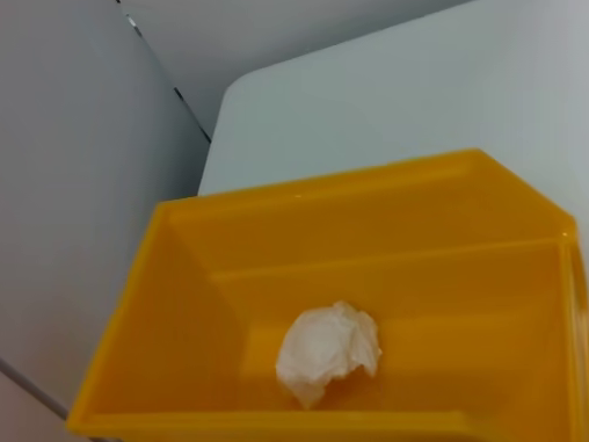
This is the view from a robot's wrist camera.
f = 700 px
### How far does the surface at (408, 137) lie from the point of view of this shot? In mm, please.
532 millimeters or so.

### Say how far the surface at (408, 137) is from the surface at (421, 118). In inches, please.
Around 0.8 inches, point to point.

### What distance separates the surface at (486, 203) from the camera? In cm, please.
The depth is 34.1 centimeters.

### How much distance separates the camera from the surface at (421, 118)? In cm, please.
Looks like 54.0 centimeters.

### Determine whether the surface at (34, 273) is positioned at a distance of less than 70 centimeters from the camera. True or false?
True

